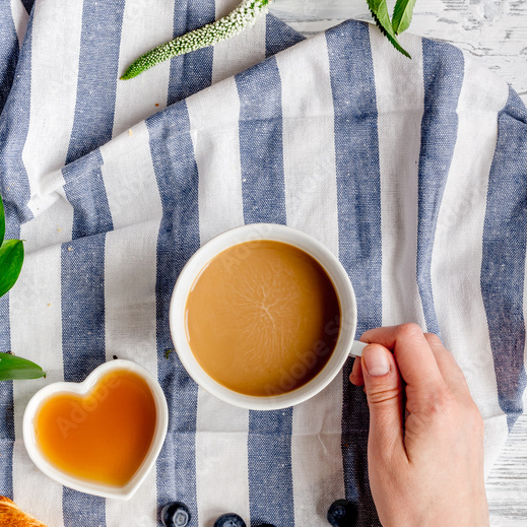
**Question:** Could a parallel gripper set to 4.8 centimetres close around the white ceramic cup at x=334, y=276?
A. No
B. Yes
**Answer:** A. No

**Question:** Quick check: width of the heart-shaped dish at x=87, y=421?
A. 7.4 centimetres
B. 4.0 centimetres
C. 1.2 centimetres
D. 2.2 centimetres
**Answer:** A. 7.4 centimetres

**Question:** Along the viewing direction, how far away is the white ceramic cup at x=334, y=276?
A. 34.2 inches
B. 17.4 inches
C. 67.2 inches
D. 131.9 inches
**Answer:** B. 17.4 inches

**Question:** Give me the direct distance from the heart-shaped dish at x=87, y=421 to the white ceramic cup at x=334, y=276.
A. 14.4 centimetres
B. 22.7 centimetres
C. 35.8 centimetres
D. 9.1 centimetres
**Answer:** A. 14.4 centimetres

